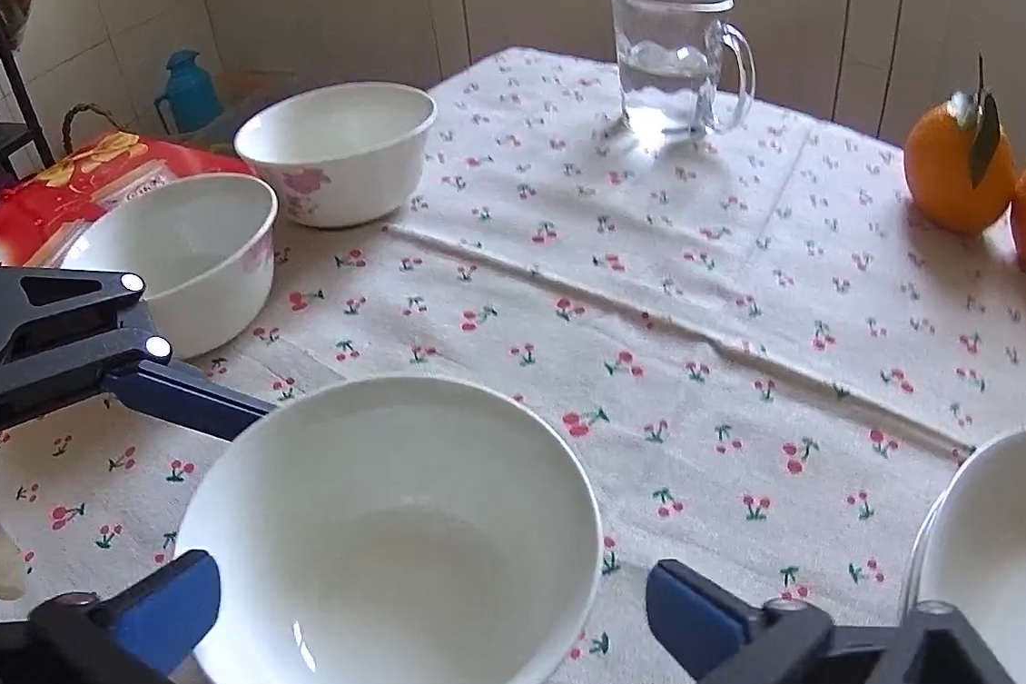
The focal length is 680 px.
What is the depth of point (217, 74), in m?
1.698
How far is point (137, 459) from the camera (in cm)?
26.5
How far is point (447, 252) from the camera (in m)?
0.338
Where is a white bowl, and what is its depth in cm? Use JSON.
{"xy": [330, 169], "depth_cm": 31.3}
